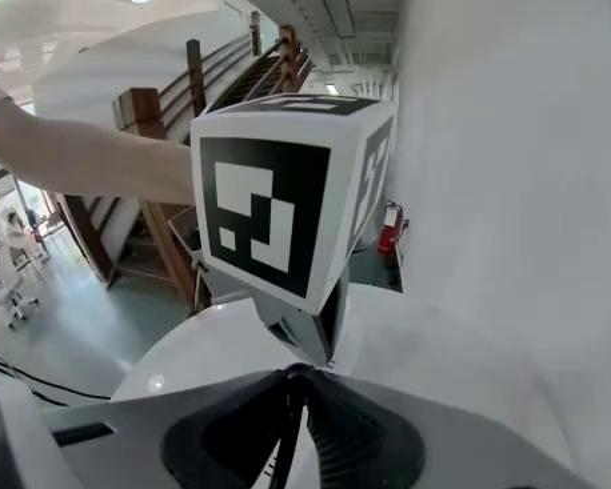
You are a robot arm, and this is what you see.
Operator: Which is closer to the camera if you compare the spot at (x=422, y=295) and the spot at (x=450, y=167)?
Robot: The spot at (x=450, y=167)
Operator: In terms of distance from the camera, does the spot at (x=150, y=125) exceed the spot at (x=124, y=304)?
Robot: Nope
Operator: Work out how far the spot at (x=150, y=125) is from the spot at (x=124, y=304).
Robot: 156.1 centimeters
